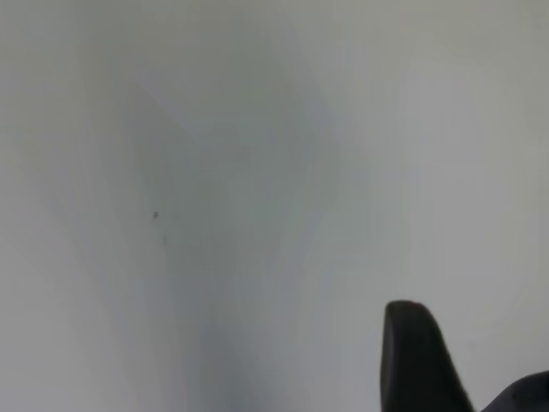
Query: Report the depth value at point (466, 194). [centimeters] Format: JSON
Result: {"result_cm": 47.5}
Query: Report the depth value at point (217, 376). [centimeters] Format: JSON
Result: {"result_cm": 52.0}
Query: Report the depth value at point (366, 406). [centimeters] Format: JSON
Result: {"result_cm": 51.3}
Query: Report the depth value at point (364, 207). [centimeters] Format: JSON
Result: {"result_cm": 48.4}
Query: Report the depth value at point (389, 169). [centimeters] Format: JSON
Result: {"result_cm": 47.7}
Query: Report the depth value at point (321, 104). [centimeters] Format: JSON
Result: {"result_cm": 47.3}
